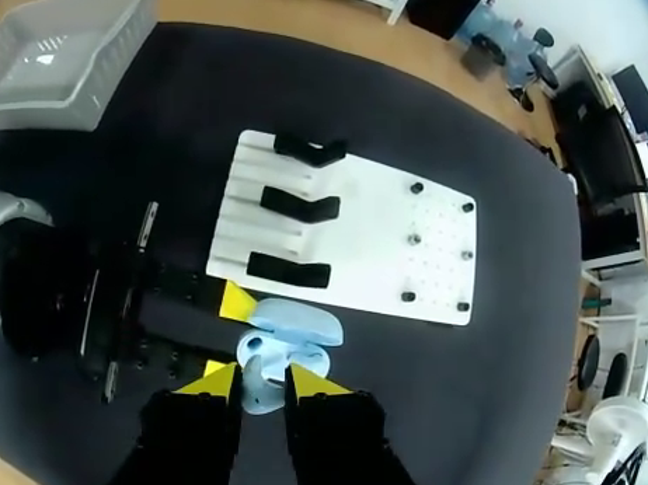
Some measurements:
<question>In terms of depth, which comes first from the camera: the point at (x=220, y=13) or the point at (x=411, y=297)?</question>
<answer>the point at (x=411, y=297)</answer>
<question>What's the depth to the white board at (x=392, y=234)?</question>
<answer>0.308 m</answer>
<question>Say the depth of the point at (x=220, y=212).</question>
<answer>0.264 m</answer>
